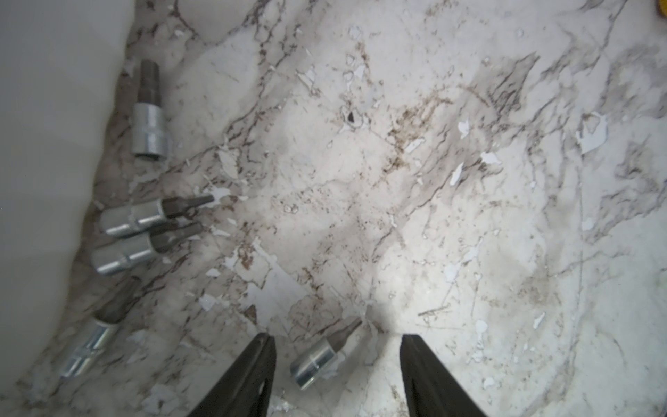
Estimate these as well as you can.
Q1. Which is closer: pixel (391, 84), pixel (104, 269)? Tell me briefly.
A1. Pixel (104, 269), by the look of it.

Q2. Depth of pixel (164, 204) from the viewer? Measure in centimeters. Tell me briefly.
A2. Approximately 8.6 cm.

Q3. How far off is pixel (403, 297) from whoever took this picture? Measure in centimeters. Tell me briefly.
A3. Roughly 11.0 cm from the viewpoint.

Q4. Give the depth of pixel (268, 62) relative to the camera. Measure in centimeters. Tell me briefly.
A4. 10.0 cm from the camera.

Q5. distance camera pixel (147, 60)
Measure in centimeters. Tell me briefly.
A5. 8.9 cm.

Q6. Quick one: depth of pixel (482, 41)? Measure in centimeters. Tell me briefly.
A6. Estimated at 12.0 cm.

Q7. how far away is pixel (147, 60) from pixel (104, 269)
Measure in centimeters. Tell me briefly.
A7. About 7.3 cm apart.

